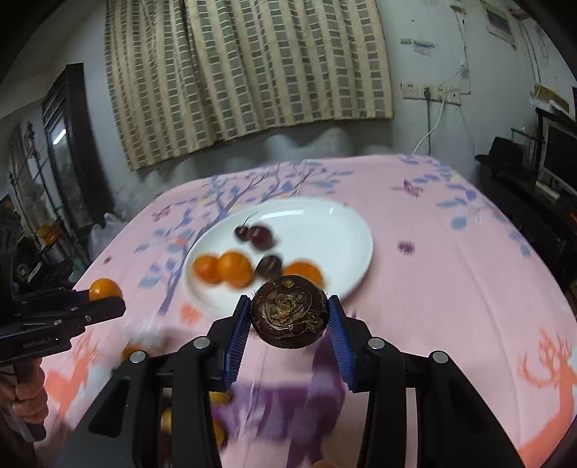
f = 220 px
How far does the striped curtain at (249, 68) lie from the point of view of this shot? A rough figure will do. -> around 29 inches
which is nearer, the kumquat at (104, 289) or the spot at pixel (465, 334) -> the kumquat at (104, 289)
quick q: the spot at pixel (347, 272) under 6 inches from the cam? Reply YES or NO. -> NO
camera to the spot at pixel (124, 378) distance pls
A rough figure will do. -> around 2 inches
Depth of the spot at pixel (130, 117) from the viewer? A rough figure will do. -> around 34 inches
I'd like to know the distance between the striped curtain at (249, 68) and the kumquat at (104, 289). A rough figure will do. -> around 39 inches
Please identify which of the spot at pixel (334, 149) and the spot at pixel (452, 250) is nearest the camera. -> the spot at pixel (452, 250)
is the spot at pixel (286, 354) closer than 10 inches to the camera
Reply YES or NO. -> YES
